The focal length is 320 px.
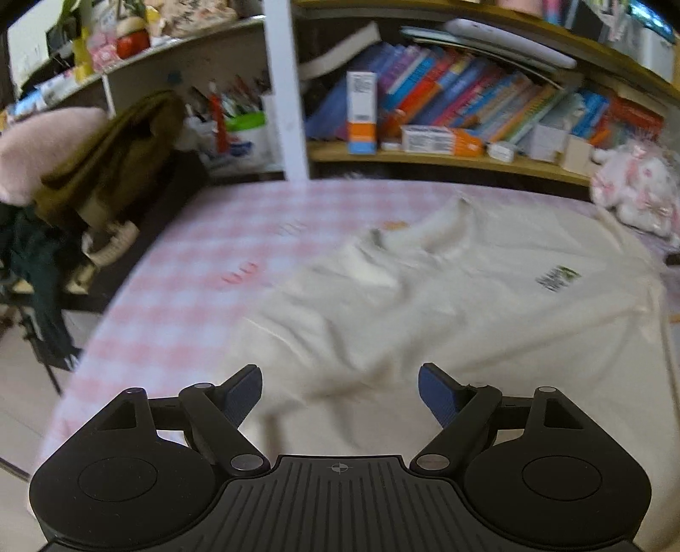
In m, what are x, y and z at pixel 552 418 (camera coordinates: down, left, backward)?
(0.038, -0.064, -0.077)

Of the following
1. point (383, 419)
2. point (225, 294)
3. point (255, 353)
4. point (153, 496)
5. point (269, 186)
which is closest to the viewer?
point (153, 496)

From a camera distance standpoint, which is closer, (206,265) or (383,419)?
(383,419)

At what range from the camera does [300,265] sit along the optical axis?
354 millimetres

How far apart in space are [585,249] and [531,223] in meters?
0.09

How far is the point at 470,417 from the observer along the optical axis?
79 mm

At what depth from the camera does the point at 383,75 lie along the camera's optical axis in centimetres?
46.0

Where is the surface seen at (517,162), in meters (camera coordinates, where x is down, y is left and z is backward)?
(-0.251, -0.331, -0.499)

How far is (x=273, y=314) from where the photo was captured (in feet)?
0.98

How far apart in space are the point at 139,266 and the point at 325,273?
0.26 m

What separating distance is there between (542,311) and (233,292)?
1.074ft

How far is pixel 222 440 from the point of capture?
6.8 cm

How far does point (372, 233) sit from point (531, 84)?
467mm

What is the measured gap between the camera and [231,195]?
19.75 inches

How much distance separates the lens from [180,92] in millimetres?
630

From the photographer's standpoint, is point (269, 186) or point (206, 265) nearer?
point (206, 265)

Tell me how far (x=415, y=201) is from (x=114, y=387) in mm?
450

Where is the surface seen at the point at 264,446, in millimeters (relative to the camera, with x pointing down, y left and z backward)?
(109, 56, -207)

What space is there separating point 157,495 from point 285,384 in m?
0.20

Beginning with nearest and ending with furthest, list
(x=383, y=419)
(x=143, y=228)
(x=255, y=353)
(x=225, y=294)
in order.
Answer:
1. (x=383, y=419)
2. (x=255, y=353)
3. (x=225, y=294)
4. (x=143, y=228)

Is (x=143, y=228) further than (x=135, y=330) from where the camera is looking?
Yes

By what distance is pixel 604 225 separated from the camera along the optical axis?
41.4 cm

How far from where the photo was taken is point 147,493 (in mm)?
44
